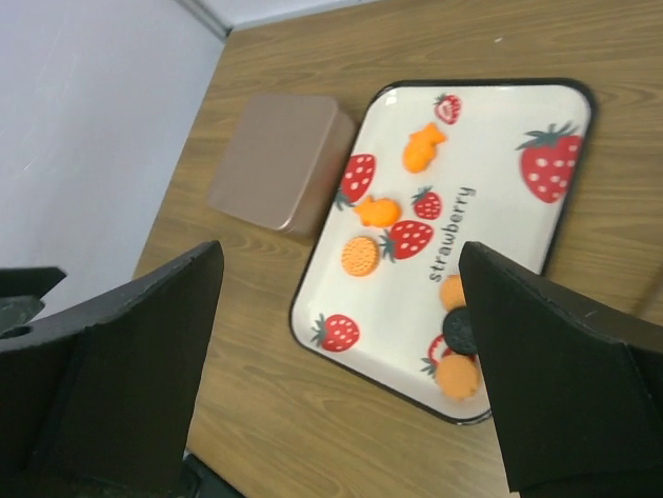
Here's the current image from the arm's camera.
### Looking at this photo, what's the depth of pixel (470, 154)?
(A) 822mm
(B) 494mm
(B)

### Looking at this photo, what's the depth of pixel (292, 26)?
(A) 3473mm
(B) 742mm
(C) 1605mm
(B)

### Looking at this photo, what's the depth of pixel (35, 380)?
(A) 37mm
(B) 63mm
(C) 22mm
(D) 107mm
(B)

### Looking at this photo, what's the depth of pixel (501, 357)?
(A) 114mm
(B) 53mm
(A)

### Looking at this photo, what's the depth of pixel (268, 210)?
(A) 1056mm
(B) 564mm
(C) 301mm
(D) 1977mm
(B)

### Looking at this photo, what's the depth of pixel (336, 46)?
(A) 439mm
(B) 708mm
(B)

